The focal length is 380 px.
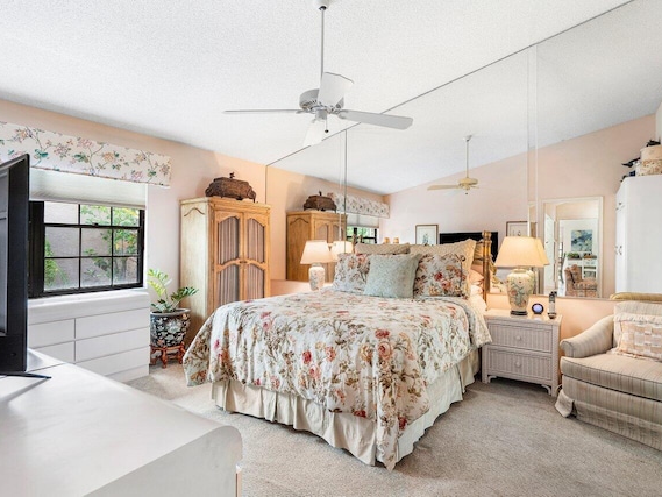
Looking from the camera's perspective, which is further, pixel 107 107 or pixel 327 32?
pixel 107 107

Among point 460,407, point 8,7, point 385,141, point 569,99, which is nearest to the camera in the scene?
point 8,7

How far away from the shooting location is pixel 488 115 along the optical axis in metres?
3.81

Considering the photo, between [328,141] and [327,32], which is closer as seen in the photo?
[327,32]

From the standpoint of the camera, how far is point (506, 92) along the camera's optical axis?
11.9ft

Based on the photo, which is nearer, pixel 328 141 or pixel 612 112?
pixel 612 112

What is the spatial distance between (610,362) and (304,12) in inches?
119

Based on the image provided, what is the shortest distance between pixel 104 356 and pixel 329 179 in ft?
9.98

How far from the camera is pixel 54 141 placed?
322cm

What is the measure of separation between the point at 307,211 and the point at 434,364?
2964mm

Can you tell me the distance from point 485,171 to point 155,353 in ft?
12.3

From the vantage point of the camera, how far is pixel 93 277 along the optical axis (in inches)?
148

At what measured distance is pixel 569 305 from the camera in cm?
328

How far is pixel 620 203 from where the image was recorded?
9.67ft

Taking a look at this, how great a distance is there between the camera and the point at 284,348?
94.0 inches

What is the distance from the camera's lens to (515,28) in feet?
9.79

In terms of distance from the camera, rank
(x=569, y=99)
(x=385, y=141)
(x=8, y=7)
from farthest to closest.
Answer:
1. (x=385, y=141)
2. (x=569, y=99)
3. (x=8, y=7)

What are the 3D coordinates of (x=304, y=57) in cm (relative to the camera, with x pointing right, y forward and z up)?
(-20, 279, 141)

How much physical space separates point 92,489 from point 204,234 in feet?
12.2

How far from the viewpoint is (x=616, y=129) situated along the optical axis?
9.91 ft

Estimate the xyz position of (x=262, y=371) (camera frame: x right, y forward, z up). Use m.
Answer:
(-0.45, 2.50, -0.81)

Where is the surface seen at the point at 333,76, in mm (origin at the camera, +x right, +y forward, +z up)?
(14, 2047, 937)

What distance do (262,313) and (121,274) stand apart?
2.16 meters
